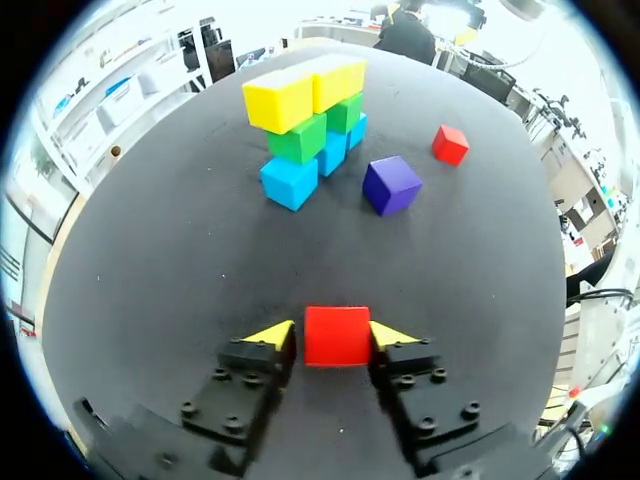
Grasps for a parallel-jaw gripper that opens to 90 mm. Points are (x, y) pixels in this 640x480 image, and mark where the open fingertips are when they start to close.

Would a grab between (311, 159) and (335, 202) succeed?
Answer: No

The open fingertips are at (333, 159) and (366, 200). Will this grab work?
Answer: No

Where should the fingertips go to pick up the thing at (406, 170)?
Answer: [[351, 173], [421, 220]]

